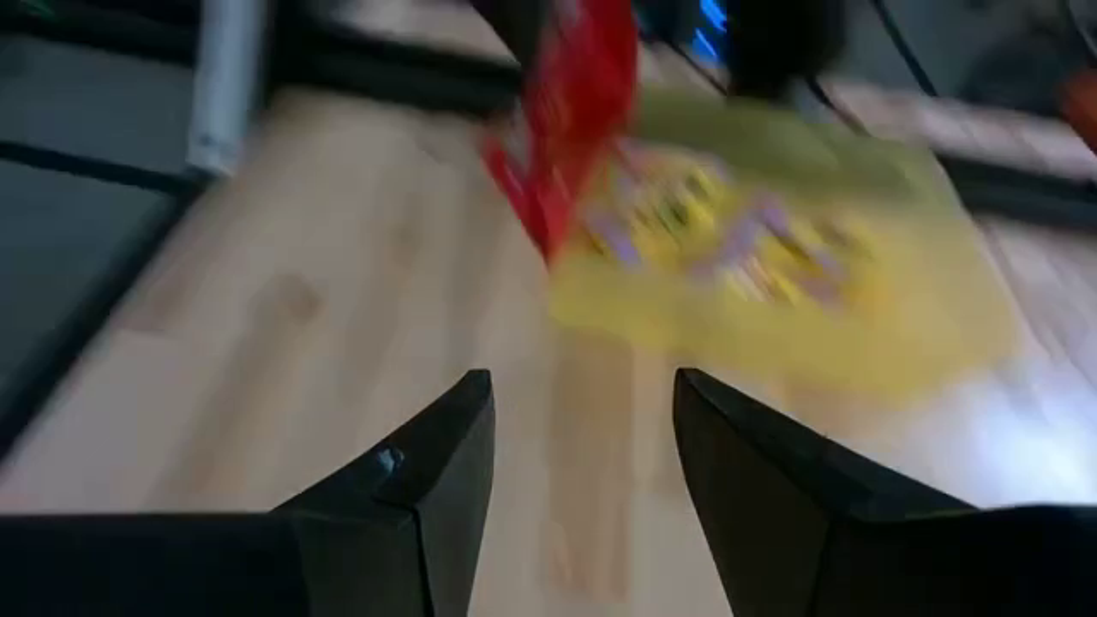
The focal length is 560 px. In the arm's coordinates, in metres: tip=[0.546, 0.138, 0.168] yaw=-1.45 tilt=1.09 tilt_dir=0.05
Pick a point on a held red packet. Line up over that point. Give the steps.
Held red packet: pixel (566, 112)
Spot straight below the gripper: (521, 612)
Error right in the picture: about -0.008 m, after correcting for the viewing angle (in raw pixels, the point is right of the landing spot)
Error up in the picture: about 0.063 m
Picture right, in the arm's axes = (cos(yaw), sin(yaw)) = (cos(-1.45), sin(-1.45)) = (0.121, -0.993)
Picture up, in the arm's axes = (-sin(yaw), cos(yaw)) = (0.993, 0.121)
Move = error right * picture right + error up * picture up = -0.008 * (0.121, -0.993) + 0.063 * (0.993, 0.121) = (0.062, 0.016) m
Target = tip + move = (0.546, 0.138) + (0.062, 0.016) = (0.608, 0.154) m
Distance to move = sqrt(0.062^2 + 0.016^2) = 0.064 m
Lined up before the move (within 0.02 m)? 0.064 >= 0.02, so no
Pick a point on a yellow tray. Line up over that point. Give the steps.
Yellow tray: pixel (823, 326)
Spot straight below the gripper: (521, 612)
Error right in the picture: about 0.152 m
Error up in the picture: about 0.129 m
Picture right, in the arm's axes = (cos(yaw), sin(yaw)) = (cos(-1.45), sin(-1.45)) = (0.121, -0.993)
Picture up, in the arm's axes = (-sin(yaw), cos(yaw)) = (0.993, 0.121)
Move = error right * picture right + error up * picture up = 0.152 * (0.121, -0.993) + 0.129 * (0.993, 0.121) = (0.146, -0.135) m
Target = tip + move = (0.546, 0.138) + (0.146, -0.135) = (0.692, 0.003) m
Distance to move = sqrt(0.146^2 + (-0.135)^2) = 0.199 m
Lined up before the move (within 0.02 m)? 0.199 >= 0.02, so no
